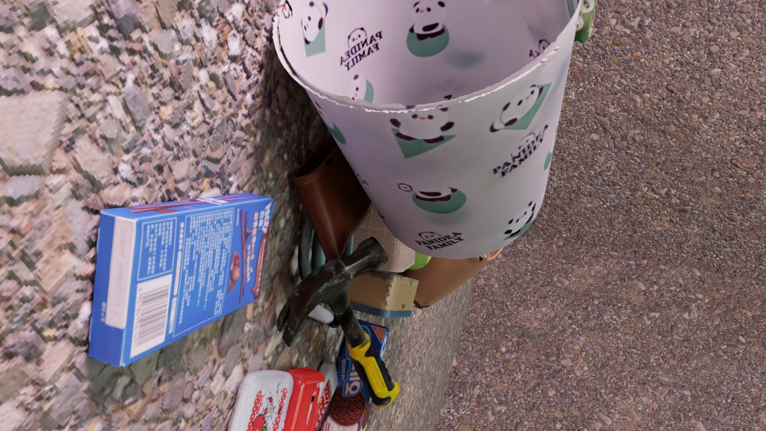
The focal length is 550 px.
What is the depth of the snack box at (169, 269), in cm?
36.8
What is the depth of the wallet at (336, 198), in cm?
56.9
